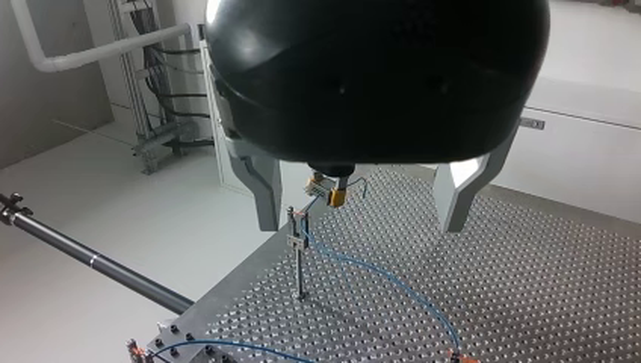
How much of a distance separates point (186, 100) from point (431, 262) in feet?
6.420

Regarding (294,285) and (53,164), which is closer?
(294,285)

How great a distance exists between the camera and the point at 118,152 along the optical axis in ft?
8.672

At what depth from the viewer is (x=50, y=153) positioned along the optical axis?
2.615 meters

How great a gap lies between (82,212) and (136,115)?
21.31 inches

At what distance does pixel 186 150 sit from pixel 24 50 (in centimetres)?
94.8

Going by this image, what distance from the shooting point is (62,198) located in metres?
2.229

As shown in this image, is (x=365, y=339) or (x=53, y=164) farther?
(x=53, y=164)

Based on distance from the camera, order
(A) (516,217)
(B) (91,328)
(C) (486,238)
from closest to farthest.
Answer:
1. (C) (486,238)
2. (A) (516,217)
3. (B) (91,328)

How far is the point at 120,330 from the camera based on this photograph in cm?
157.3

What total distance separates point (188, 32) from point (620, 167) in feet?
6.201

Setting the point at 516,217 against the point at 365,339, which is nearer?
the point at 365,339

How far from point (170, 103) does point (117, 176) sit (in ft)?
1.542

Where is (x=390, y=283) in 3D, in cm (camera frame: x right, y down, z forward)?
(11.1, 15.5, 77.1)

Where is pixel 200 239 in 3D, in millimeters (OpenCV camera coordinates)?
(-531, 206, 1965)

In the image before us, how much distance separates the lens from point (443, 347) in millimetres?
661

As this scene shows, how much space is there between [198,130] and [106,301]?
1.137 metres

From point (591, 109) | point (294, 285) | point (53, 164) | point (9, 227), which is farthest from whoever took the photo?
point (53, 164)

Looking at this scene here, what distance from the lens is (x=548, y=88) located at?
1294 millimetres

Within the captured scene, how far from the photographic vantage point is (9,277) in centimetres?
178.3

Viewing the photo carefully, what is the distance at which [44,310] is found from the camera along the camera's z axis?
1641mm

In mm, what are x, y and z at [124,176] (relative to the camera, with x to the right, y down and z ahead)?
(-1046, -80, 2416)

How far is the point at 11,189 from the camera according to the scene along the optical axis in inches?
90.59
